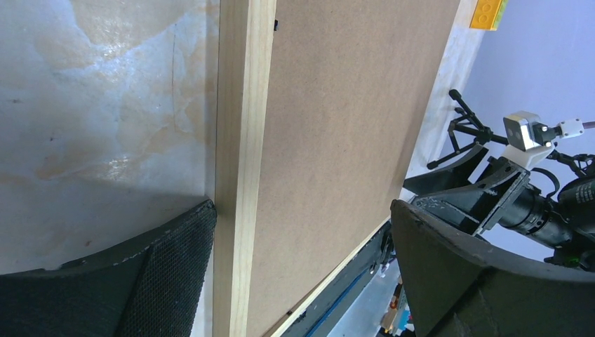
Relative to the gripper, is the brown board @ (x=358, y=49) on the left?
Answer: No
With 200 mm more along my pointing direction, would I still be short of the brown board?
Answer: No
